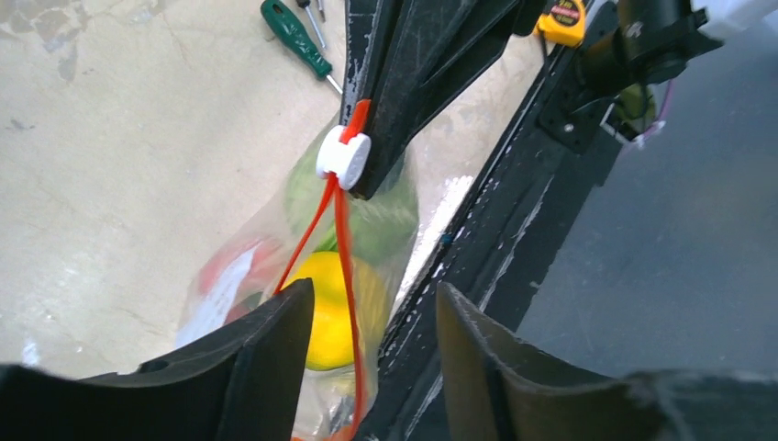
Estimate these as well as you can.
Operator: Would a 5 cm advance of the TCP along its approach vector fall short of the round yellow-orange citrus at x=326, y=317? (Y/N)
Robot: N.
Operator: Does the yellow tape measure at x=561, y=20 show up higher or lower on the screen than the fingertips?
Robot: Higher.
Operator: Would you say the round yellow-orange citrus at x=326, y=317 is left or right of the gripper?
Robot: Left.
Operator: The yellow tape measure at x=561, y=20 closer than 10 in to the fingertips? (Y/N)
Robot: N.
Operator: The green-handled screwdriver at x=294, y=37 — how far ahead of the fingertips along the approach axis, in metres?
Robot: 0.300 m.
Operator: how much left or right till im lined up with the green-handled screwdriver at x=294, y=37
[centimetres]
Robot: Left: 8.8 cm.
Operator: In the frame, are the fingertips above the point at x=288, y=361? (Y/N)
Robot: Y.
